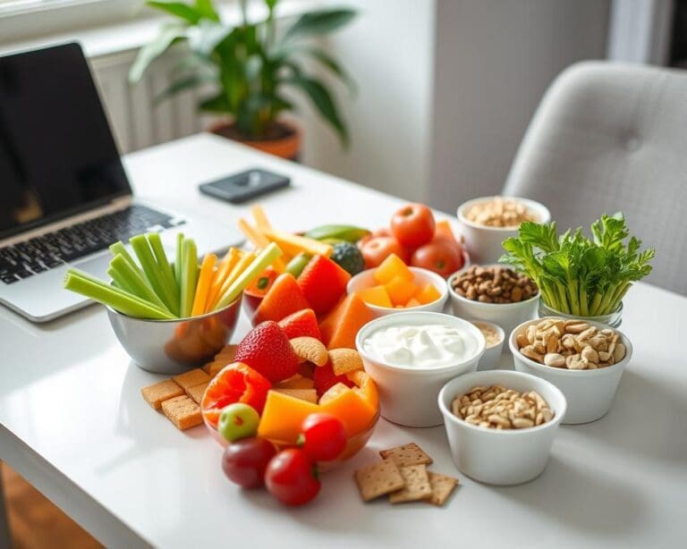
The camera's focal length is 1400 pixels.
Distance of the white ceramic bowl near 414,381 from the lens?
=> approximately 44.7 inches
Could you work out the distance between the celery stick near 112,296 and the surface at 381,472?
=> approximately 11.2 inches
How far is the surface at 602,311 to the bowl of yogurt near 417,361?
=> approximately 7.2 inches
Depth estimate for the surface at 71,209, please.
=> approximately 60.8 inches
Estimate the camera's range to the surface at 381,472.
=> approximately 43.0 inches
